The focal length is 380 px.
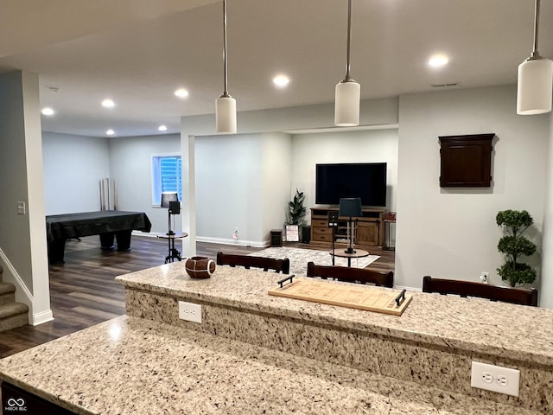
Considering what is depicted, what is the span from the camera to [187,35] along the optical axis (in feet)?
9.17

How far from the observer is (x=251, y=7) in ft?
7.61

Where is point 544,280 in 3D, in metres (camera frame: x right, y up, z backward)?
(2.65, -0.72, -3.76)

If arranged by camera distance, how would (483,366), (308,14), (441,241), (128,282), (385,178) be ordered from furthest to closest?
(385,178) > (441,241) > (308,14) > (128,282) > (483,366)

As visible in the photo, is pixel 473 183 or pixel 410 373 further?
pixel 473 183

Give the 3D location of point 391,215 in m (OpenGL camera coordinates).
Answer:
(2.37, -0.17, -7.81)

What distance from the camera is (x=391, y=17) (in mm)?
2461

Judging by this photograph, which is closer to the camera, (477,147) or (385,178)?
(477,147)

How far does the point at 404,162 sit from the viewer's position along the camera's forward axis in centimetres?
479

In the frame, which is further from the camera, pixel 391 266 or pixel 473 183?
pixel 391 266

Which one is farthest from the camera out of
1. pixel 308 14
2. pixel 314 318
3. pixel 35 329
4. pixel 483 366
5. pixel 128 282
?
pixel 35 329

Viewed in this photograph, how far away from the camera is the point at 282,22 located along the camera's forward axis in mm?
2539

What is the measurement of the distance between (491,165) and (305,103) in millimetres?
2507

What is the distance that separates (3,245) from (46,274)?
23.9 inches

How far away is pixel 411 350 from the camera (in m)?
1.19

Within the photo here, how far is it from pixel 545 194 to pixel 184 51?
153 inches

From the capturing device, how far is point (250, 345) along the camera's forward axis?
1449mm

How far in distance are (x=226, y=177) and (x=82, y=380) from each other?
7499 mm

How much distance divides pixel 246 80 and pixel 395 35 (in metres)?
1.77

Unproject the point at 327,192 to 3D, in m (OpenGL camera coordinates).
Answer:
(1.17, 0.35, -8.77)

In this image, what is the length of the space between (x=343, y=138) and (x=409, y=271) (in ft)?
14.9

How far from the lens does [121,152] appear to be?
1008 cm

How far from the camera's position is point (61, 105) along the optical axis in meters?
5.50
